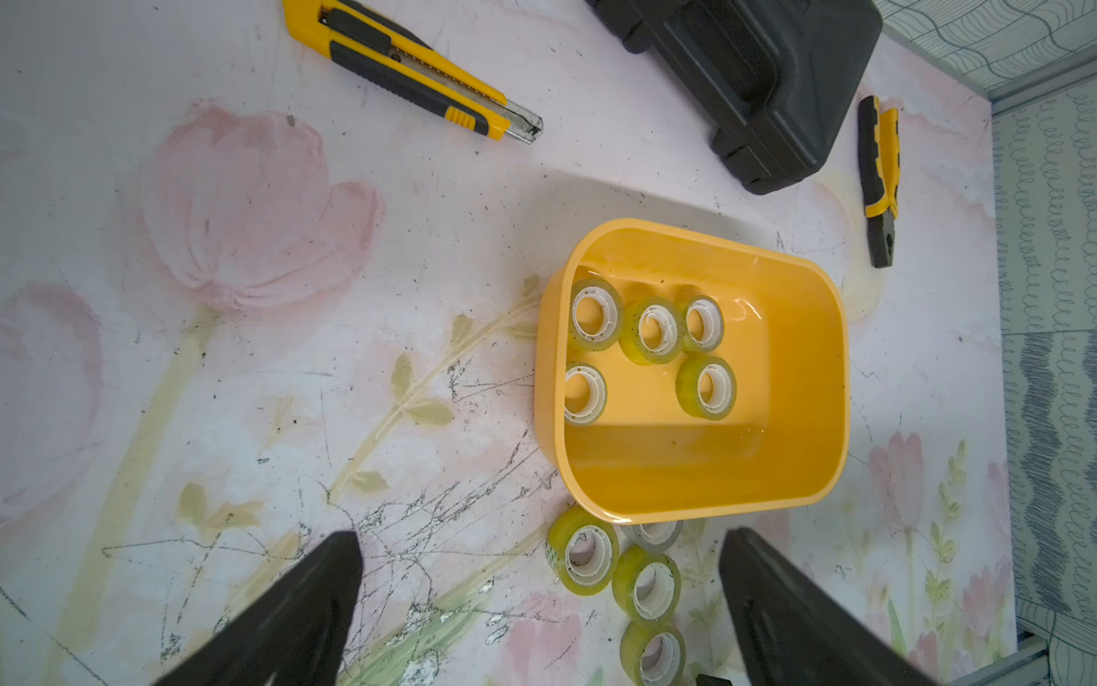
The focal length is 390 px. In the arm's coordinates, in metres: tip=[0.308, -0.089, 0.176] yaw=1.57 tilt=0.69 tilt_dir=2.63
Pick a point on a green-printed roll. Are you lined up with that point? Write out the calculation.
Green-printed roll: at (710, 408)
Going straight down, the gripper lands at: (448, 453)
Gap right in the picture ≈ 0.198 m
Gap up in the picture ≈ 0.022 m
Picture right, in the arm's axes = (cos(yaw), sin(yaw)) = (cos(1.57), sin(1.57)) = (0.001, 1.000)
Picture up, in the arm's axes = (-sin(yaw), cos(yaw)) = (-1.000, 0.001)
Move = gap right * picture right + gap up * picture up = 0.198 * (0.001, 1.000) + 0.022 * (-1.000, 0.001) = (-0.022, 0.198) m
New position = tip + move = (0.308, -0.089) + (-0.022, 0.198) = (0.286, 0.109) m
Distance to move = sqrt((-0.022)^2 + 0.198^2) = 0.199 m
Lined up (within 0.02 m)? 0.199 >= 0.02, so no
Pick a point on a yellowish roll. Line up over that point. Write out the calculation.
Yellowish roll: at (588, 289)
Going straight down, the gripper lands at: (448, 453)
Gap right in the picture ≈ 0.090 m
Gap up in the picture ≈ 0.101 m
Picture right, in the arm's axes = (cos(yaw), sin(yaw)) = (cos(1.57), sin(1.57)) = (0.001, 1.000)
Picture up, in the arm's axes = (-sin(yaw), cos(yaw)) = (-1.000, 0.001)
Move = gap right * picture right + gap up * picture up = 0.090 * (0.001, 1.000) + 0.101 * (-1.000, 0.001) = (-0.101, 0.090) m
New position = tip + move = (0.308, -0.089) + (-0.101, 0.090) = (0.207, 0.001) m
Distance to move = sqrt((-0.101)^2 + 0.090^2) = 0.135 m
Lined up before moving (within 0.02 m)? 0.135 >= 0.02, so no
